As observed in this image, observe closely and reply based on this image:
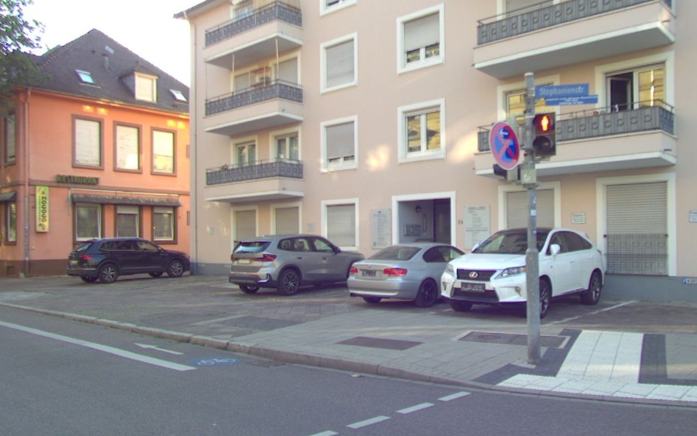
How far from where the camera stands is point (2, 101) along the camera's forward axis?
28.3m

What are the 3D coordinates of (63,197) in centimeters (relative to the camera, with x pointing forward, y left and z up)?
(2826, 1334, 94)

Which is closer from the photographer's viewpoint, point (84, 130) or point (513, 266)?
point (513, 266)

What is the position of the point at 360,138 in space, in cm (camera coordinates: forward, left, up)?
(1956, -39, 252)

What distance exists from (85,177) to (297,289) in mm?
17727

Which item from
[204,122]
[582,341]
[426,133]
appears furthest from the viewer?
[204,122]

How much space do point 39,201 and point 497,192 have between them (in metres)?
21.2

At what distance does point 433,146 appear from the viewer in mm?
20133

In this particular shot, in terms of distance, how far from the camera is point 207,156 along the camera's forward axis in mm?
25503

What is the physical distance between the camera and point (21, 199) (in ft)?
88.3

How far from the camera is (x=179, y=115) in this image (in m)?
32.4

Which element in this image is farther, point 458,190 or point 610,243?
point 458,190

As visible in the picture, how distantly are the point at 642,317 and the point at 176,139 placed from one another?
88.9 feet

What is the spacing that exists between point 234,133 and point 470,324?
50.7 feet

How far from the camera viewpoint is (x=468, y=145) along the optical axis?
16.8 meters

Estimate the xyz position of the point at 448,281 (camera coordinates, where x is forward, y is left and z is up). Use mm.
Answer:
(11308, -1912, -1175)

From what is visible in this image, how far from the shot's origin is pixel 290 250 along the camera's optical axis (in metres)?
15.9

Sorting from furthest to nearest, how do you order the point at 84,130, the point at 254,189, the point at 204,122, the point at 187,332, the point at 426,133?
the point at 84,130
the point at 204,122
the point at 254,189
the point at 426,133
the point at 187,332

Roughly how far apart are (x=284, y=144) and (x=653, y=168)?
13313 mm

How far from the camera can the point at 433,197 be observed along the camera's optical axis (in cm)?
1756

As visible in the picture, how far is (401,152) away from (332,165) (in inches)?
120

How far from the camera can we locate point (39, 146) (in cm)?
2763

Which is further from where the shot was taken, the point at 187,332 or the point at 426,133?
the point at 426,133
